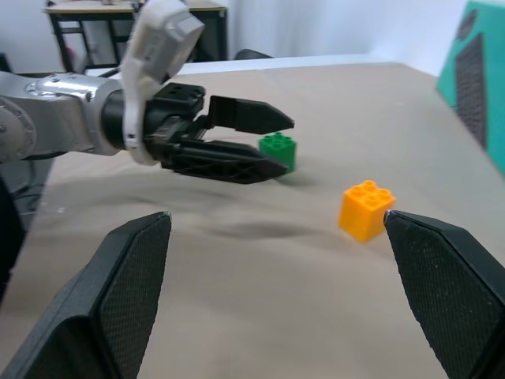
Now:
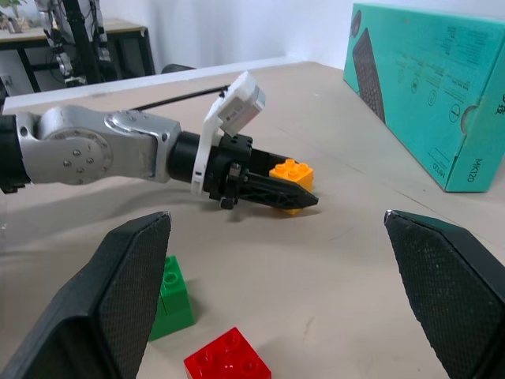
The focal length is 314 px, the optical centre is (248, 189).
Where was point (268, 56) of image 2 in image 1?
[350, 52]
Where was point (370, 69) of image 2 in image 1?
[477, 82]
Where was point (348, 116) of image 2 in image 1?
[438, 134]
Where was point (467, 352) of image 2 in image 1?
on the gripper
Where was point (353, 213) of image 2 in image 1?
hidden
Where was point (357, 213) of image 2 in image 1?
hidden
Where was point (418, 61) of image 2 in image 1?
out of view
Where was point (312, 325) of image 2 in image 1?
out of view
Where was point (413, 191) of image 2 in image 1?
out of view
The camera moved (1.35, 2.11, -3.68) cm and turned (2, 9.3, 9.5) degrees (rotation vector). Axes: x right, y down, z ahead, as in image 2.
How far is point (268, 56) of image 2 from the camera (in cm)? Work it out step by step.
Same point in image 1: (350, 52)
Lens distortion: small
With the camera's turn undone = (350, 52) rotated by (-2, -9.3, -9.5) degrees = (274, 59)
Shift in x = 274 - 268 = 6 px, too small to triangulate
Depth ~ 95.3 cm
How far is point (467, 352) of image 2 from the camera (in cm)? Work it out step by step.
Same point in image 1: it moves with the camera, so can't triangulate
Depth ~ 6.5 cm
